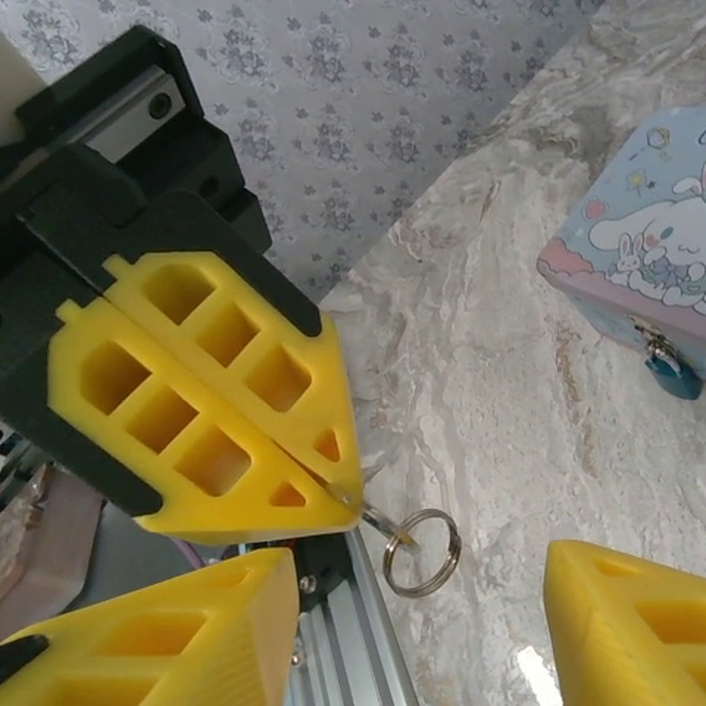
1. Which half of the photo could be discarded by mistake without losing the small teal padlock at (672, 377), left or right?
left
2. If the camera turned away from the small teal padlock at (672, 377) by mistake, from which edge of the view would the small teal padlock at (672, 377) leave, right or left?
right
